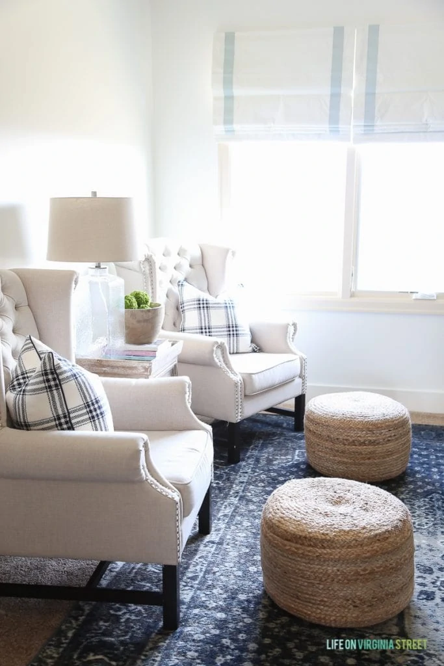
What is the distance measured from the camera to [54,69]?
318 centimetres

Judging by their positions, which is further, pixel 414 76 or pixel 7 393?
pixel 414 76

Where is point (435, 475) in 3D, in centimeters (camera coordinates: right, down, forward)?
(100, 66, 336)

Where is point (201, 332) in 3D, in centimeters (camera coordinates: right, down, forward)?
(-11, 0, 383)

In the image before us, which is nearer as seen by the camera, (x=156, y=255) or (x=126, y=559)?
(x=126, y=559)

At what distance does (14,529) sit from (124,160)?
246cm

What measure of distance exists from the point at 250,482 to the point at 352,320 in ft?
5.08

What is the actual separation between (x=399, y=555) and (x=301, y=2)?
10.8 feet

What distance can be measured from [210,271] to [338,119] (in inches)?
45.6

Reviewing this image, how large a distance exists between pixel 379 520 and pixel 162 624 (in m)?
0.74

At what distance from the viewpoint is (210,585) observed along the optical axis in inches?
96.0

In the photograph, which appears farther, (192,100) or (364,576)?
(192,100)

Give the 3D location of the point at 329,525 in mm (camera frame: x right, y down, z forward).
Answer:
(328, 589, 2193)

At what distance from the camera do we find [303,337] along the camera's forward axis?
14.9ft

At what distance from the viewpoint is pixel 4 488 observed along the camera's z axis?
2127 millimetres

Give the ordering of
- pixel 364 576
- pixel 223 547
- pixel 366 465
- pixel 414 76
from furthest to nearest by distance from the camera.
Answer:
1. pixel 414 76
2. pixel 366 465
3. pixel 223 547
4. pixel 364 576

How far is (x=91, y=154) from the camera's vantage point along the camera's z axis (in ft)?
11.8

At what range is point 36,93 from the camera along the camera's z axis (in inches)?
120

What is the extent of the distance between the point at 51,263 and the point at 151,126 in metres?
1.60

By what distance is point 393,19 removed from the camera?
13.4 ft

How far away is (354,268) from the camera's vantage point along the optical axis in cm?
444

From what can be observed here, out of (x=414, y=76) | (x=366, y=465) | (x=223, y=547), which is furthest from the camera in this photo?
(x=414, y=76)

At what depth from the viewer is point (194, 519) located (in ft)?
7.85
